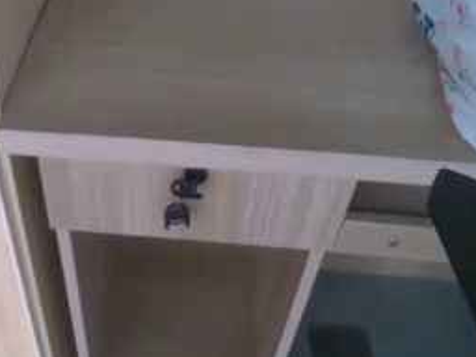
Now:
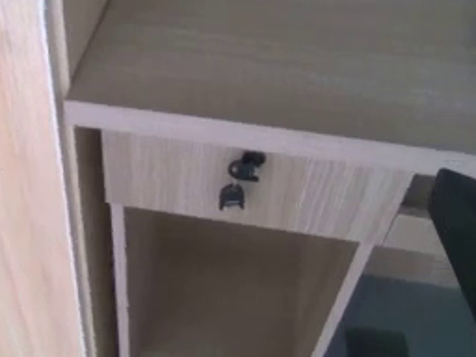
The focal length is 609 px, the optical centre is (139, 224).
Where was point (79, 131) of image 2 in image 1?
[14, 159]
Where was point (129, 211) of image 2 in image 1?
[75, 234]
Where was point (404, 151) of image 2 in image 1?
[345, 159]
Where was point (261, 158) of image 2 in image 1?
[203, 175]
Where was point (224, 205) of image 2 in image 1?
[169, 224]
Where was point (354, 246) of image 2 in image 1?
[305, 254]
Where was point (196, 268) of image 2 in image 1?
[153, 279]
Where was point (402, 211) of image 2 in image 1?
[348, 216]
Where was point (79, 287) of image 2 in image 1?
[31, 314]
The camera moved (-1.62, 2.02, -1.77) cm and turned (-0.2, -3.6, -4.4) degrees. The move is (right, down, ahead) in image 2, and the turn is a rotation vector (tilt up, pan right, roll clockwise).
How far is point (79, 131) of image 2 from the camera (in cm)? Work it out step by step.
Match in image 1: (14, 159)
Lens distortion: small
Corrected for the turn = (14, 159) rotated by (0.2, 3.6, 4.4) degrees = (59, 150)
Parallax in x = 59 - 79 = -20 px
Pixels from centre = 59 - 139 = -80 px
Depth = (focal length * move right - pixels from centre * move ahead) / parallax = (609 * (-1.62) - (-80) * (-1.77)) / (-20) = (-986.58 - 141.6) / (-20) = -1128.18 / (-20) = 56.4 cm
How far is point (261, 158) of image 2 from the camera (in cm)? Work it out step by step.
Match in image 1: (203, 175)
Lens distortion: small
Corrected for the turn = (203, 175) rotated by (0.2, 3.6, 4.4) degrees = (246, 179)
Parallax in y = 179 - 158 = 21 px
Pixels from centre = 179 - 224 = -45 px
Depth = (focal length * move down - pixels from centre * move ahead) / parallax = (609 * 2.02 - (-45) * (-1.77)) / 21 = (1230.18 - 79.65) / 21 = 1150.53 / 21 = 54.8 cm
